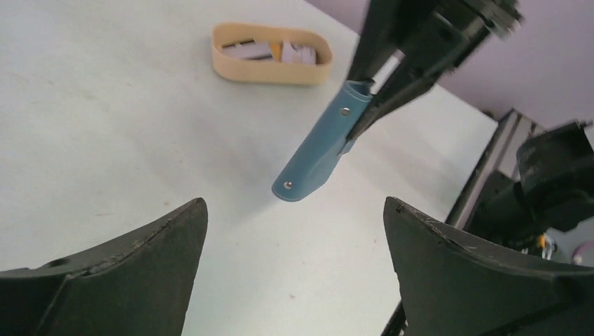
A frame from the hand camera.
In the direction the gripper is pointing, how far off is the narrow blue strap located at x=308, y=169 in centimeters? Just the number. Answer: 6.4
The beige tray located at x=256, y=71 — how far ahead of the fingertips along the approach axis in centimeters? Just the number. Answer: 31.0
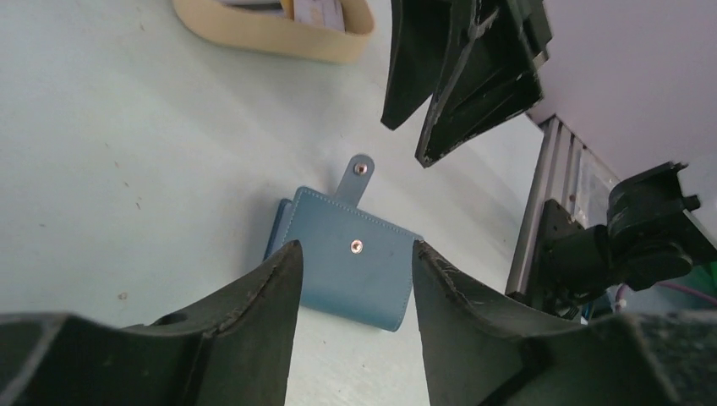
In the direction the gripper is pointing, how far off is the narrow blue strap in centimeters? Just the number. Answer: 12.6
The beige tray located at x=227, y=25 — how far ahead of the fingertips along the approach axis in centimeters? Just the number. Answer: 21.9
